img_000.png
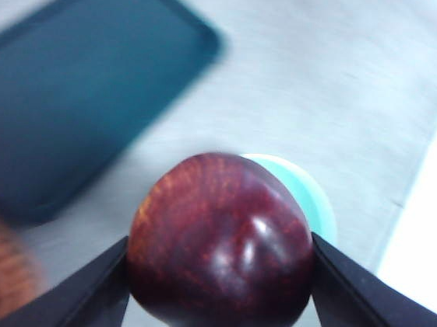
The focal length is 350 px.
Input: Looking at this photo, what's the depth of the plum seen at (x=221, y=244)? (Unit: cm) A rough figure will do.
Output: 10 centimetres
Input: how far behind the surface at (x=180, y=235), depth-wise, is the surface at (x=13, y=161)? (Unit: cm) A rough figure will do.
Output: 19 centimetres
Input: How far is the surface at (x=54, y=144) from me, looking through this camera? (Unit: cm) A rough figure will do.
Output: 31 centimetres
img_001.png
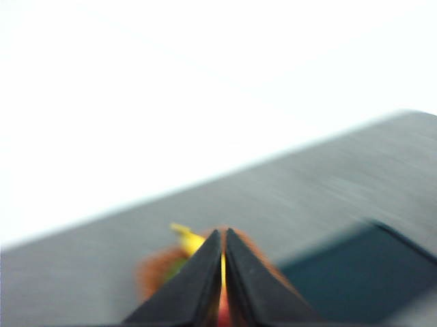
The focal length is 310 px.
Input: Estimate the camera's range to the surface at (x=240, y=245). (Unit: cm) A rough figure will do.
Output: 11 centimetres
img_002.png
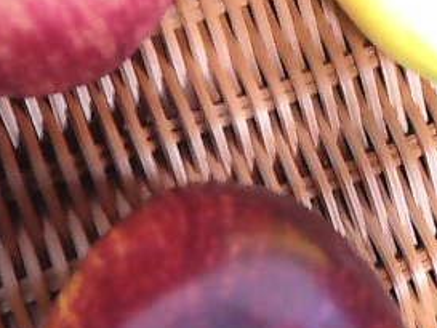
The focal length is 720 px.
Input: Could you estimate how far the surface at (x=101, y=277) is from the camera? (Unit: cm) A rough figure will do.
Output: 10 centimetres
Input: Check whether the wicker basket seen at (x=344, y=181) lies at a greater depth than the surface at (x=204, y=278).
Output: yes
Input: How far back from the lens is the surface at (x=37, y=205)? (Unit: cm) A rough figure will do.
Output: 15 centimetres
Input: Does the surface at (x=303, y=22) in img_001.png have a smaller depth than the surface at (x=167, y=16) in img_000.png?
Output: no
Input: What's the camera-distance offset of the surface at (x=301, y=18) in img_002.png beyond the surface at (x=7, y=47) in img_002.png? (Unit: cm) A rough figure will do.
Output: 6 centimetres
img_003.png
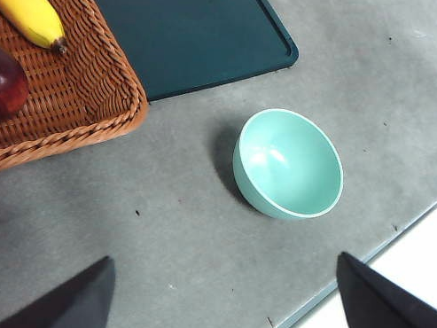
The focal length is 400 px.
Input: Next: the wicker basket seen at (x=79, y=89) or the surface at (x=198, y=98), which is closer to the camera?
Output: the wicker basket seen at (x=79, y=89)
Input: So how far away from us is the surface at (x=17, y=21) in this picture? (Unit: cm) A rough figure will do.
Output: 36 centimetres
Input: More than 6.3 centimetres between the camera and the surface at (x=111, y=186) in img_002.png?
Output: yes
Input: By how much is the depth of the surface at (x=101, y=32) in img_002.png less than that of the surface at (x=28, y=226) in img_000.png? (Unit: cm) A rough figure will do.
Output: 18 centimetres
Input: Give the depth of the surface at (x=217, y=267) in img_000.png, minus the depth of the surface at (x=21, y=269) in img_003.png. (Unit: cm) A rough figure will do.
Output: -21 centimetres
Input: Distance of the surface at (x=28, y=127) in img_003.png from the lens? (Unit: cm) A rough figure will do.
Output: 35 centimetres
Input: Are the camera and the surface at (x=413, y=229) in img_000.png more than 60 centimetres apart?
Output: no
